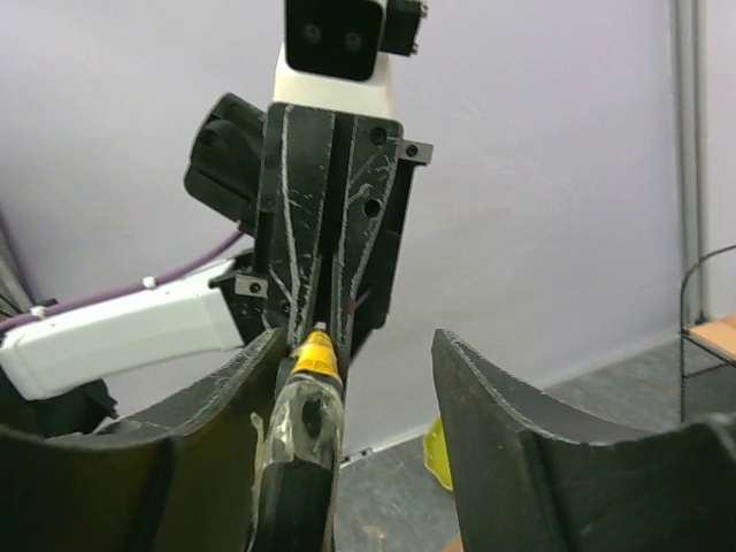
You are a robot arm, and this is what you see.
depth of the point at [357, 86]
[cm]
It's roughly 20.9 cm from the lens.
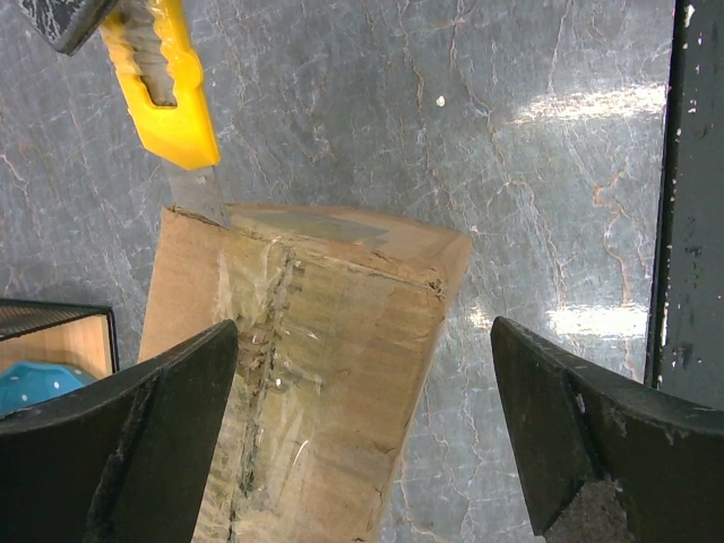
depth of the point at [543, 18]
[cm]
It's roughly 30.3 cm from the lens.
